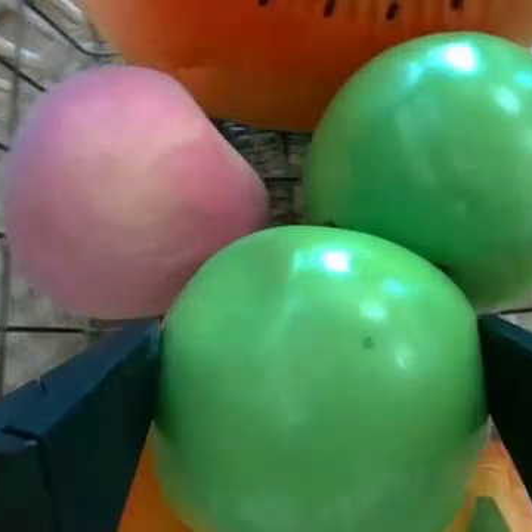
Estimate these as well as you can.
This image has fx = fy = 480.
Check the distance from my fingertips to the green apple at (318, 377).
The Euclidean distance from the gripper fingertips to the green apple at (318, 377) is 1.0in.
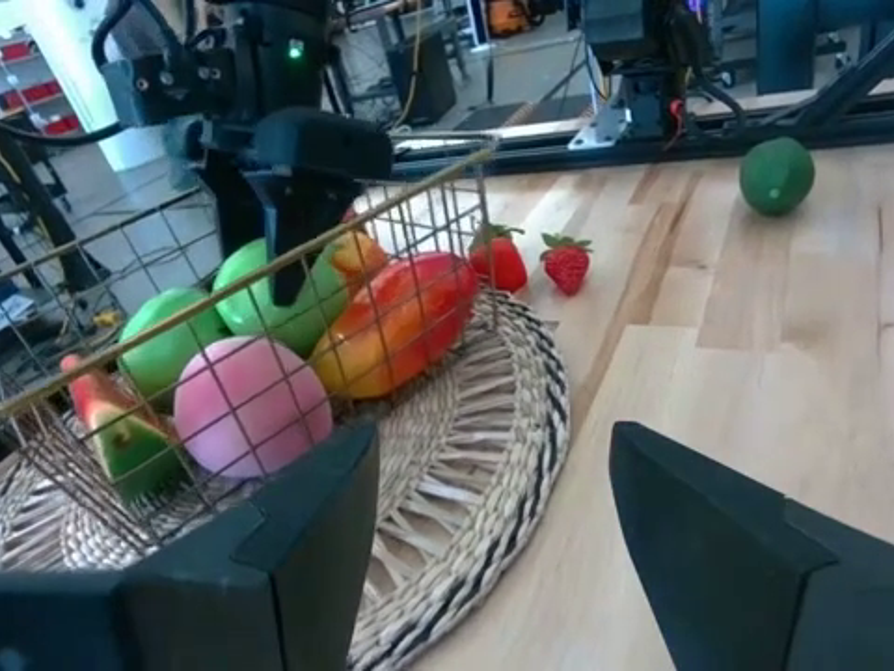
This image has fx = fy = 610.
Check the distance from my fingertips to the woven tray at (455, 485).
The Euclidean distance from the gripper fingertips to the woven tray at (455, 485) is 7.4in.
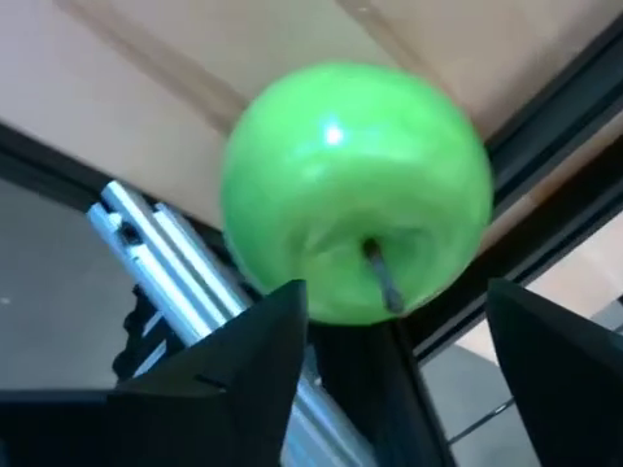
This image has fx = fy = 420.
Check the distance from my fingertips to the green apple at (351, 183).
The Euclidean distance from the gripper fingertips to the green apple at (351, 183) is 1.5in.
